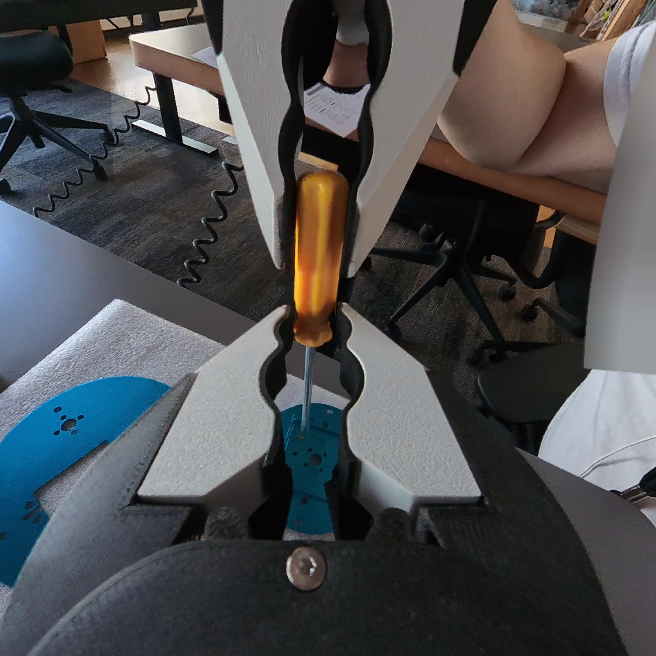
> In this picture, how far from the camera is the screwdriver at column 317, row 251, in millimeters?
115 mm
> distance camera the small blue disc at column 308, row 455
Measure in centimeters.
20.7 cm
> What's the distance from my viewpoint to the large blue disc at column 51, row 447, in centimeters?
19.1 cm
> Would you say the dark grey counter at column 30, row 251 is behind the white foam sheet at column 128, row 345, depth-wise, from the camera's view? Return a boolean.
true
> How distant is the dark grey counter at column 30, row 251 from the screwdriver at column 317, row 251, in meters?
0.329 m
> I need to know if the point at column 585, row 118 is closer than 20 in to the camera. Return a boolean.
true
